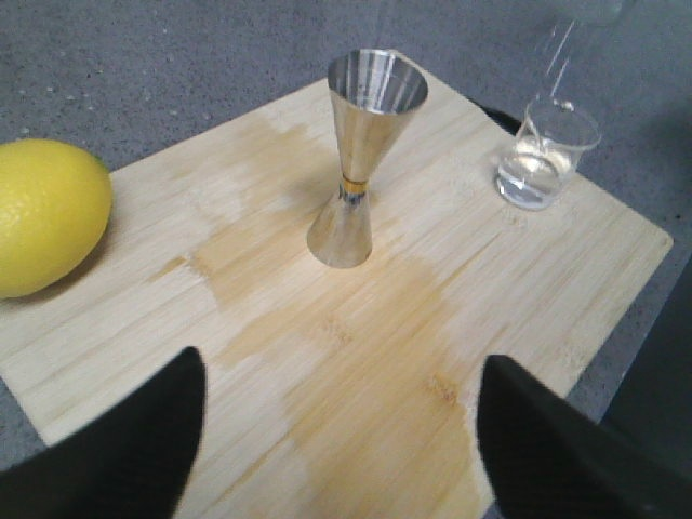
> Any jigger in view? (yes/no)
Yes.
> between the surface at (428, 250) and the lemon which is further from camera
Between the lemon and the surface at (428, 250), the one that lies farther from the camera is the surface at (428, 250).
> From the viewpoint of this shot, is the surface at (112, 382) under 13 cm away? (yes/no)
No.
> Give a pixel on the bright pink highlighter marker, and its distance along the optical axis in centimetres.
I can't tell, because I don't see any bright pink highlighter marker.
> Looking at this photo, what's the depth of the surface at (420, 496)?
The surface at (420, 496) has a depth from the camera of 24.4 cm.
